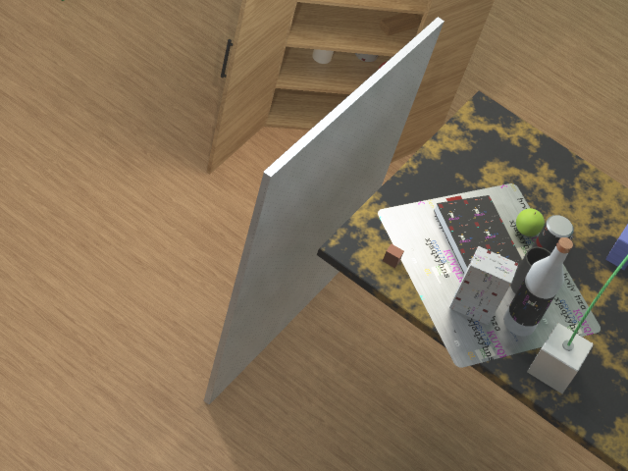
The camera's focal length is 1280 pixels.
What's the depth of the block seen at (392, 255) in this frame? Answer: About 2.91 meters from the camera.
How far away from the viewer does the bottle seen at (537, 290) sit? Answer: Somewhere near 2.76 meters.
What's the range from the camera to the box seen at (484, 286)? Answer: It's roughly 2.80 meters from the lens.
